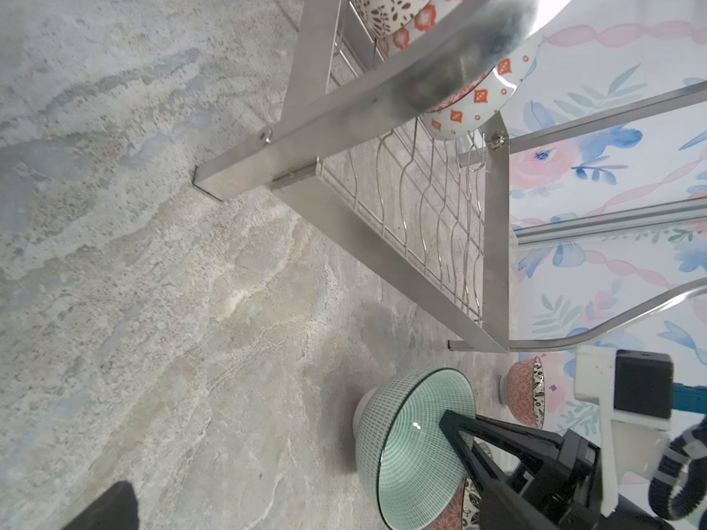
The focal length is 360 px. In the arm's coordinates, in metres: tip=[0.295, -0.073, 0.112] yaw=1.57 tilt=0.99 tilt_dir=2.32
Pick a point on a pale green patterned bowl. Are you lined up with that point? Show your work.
Pale green patterned bowl: at (411, 469)
Spot straight below the gripper: (137, 438)
Offset right in the image ~ 0.214 m
Offset up in the image ~ -0.056 m
Image right, in the arm's axes = (cos(yaw), sin(yaw)) = (cos(1.57), sin(1.57)) = (0.001, 1.000)
Image up, in the arm's axes = (-sin(yaw), cos(yaw)) = (-1.000, 0.001)
Move = offset right * image right + offset up * image up = 0.214 * (0.001, 1.000) + (-0.056) * (-1.000, 0.001) = (0.056, 0.214) m
Goal = tip + move = (0.295, -0.073) + (0.056, 0.214) = (0.351, 0.141) m
Length of the move = sqrt(0.056**2 + 0.214**2) = 0.221 m
Lined up (within 0.02 m)? 0.221 >= 0.02, so no
